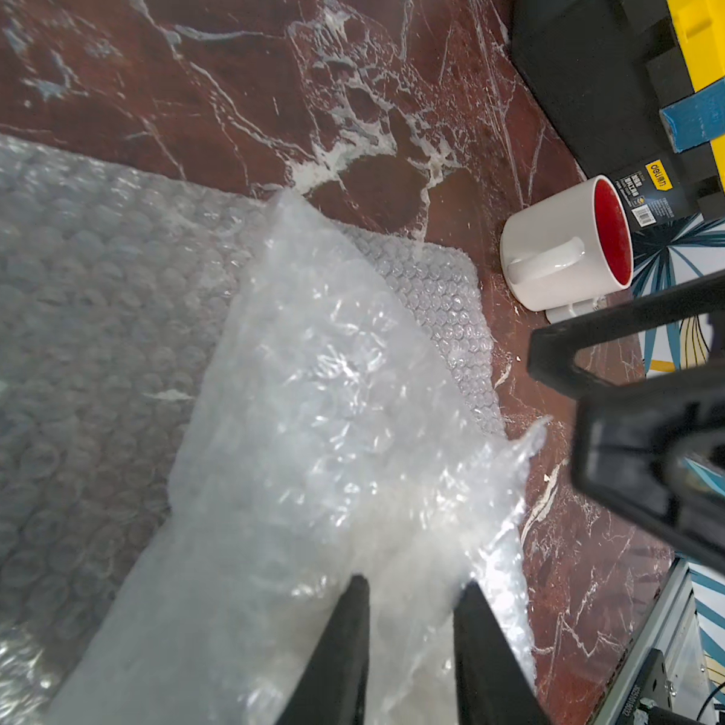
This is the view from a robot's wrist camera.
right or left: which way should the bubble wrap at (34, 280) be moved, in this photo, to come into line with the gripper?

right

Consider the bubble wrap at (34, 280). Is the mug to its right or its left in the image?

right

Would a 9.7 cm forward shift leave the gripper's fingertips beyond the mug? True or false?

False

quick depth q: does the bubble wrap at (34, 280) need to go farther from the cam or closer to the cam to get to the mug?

farther

